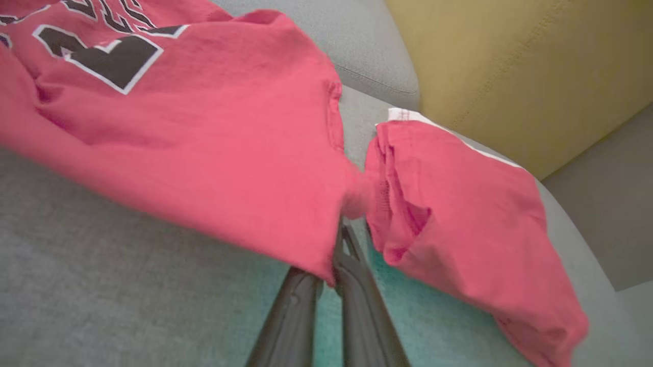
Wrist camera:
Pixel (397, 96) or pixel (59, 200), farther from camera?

Pixel (397, 96).

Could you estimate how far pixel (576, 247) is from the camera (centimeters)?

26.1 cm.

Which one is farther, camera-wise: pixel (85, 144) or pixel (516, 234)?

Pixel (516, 234).

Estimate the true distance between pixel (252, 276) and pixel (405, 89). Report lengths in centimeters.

46.9 cm.

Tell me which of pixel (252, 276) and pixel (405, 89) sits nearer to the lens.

Pixel (252, 276).

